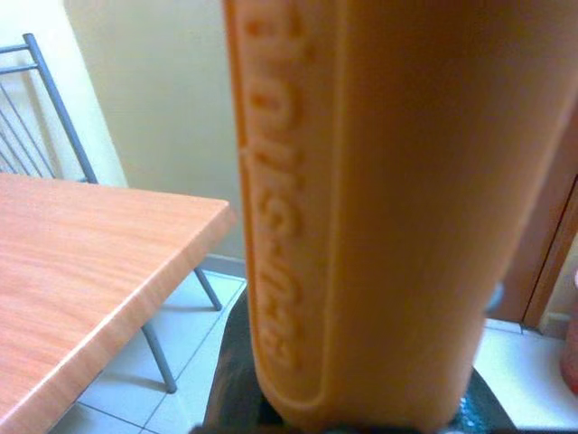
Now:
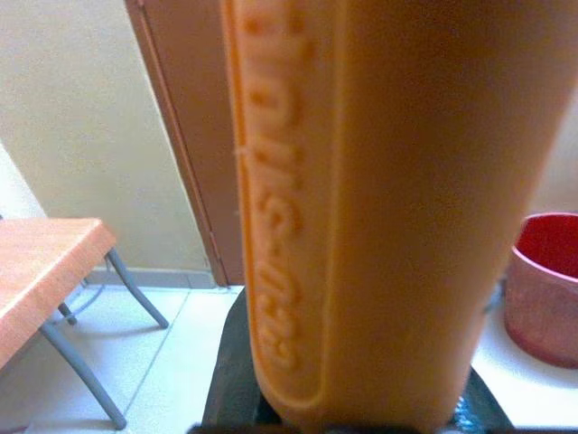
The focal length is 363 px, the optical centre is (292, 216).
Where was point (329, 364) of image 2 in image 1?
on the gripper
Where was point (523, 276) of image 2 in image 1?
out of view
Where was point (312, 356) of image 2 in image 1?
on the gripper
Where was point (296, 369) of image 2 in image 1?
on the gripper
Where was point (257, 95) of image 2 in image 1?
on the gripper
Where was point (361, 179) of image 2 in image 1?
on the gripper
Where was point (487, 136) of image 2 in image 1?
on the gripper
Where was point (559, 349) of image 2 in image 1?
out of view
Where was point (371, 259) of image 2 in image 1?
on the gripper
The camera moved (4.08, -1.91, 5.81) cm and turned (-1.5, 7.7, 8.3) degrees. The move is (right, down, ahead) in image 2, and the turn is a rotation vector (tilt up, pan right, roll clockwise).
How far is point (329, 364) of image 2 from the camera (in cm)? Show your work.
Match in image 1: it moves with the camera, so can't triangulate
Estimated depth ≈ 6.1 cm
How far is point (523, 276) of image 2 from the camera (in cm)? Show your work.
Match in image 1: out of view, so can't triangulate
Estimated depth ≈ 80.0 cm
